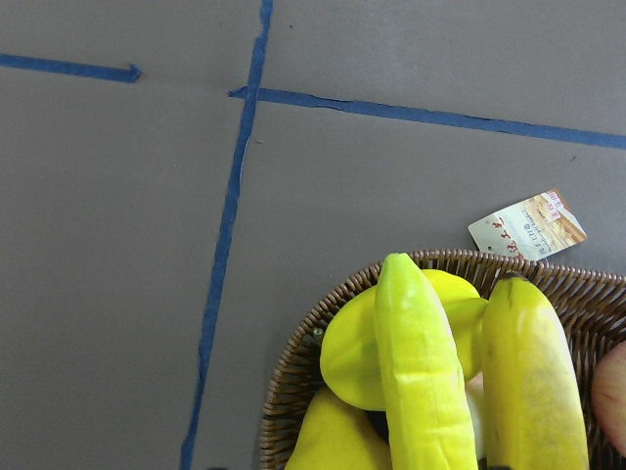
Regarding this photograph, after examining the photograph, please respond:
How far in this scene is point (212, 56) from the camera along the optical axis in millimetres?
348

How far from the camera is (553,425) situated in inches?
8.03

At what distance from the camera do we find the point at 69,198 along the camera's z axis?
1.101 ft

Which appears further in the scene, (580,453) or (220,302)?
(220,302)

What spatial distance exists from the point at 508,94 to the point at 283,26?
179 millimetres

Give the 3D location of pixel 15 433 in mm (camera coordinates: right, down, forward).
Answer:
(-209, 139, 314)

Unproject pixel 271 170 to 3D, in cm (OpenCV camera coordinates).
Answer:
(-3.2, -4.6, 33.5)

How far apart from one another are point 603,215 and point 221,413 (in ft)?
1.007

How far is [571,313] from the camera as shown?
302 millimetres

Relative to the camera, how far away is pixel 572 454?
201 mm

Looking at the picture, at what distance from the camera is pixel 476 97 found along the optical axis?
340 mm

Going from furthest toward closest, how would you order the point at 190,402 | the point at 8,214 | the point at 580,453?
1. the point at 8,214
2. the point at 190,402
3. the point at 580,453

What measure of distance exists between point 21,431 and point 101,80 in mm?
261

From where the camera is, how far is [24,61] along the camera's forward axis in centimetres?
35.0

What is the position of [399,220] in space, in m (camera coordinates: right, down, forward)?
(0.062, -0.009, 0.329)

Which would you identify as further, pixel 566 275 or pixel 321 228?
pixel 321 228

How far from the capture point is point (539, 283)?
0.286 meters

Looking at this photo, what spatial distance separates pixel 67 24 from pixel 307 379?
32.6 cm

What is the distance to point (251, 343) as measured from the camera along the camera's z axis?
0.319 m

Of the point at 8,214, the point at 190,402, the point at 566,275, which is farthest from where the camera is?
the point at 8,214

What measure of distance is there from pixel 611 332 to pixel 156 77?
0.373 m

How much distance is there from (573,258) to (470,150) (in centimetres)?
10.6

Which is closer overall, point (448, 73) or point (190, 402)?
point (190, 402)
